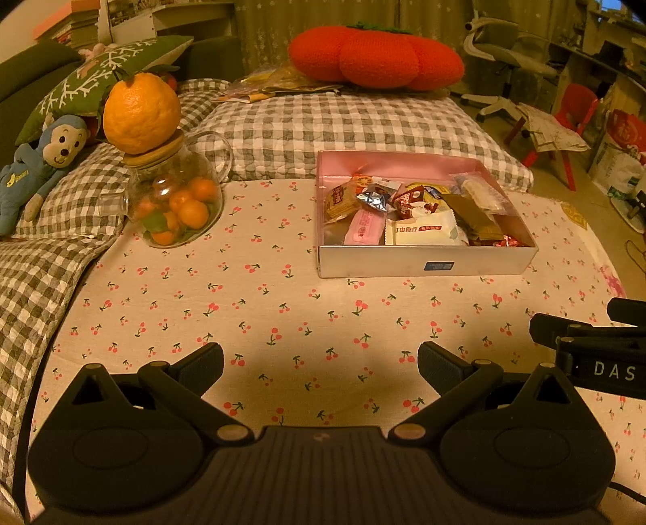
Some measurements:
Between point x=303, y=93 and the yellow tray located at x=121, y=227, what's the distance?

yellow tray not visible

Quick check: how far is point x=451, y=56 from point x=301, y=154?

392 millimeters

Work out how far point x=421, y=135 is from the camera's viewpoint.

410 millimeters

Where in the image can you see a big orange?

x=141, y=113

